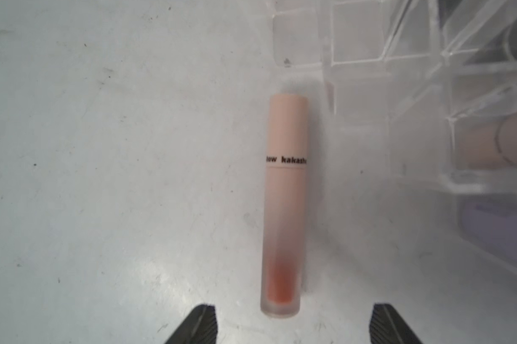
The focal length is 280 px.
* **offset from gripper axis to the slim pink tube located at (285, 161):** 0 centimetres to the left, 3 centimetres up.
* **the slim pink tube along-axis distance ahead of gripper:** 5 centimetres.
